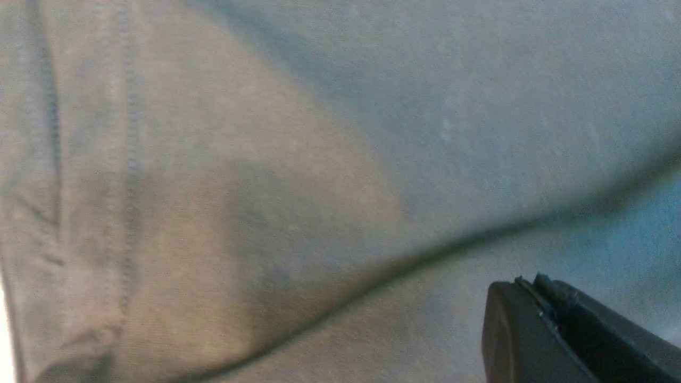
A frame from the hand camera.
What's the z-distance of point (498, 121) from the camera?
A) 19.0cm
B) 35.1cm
A)
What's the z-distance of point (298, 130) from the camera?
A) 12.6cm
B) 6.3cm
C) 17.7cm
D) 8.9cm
C)
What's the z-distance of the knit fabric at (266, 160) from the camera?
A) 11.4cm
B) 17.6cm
B)
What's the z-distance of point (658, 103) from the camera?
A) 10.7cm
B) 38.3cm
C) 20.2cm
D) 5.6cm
C)
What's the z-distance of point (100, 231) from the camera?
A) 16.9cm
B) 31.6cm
A)
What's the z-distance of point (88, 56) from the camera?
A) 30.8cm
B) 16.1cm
B)
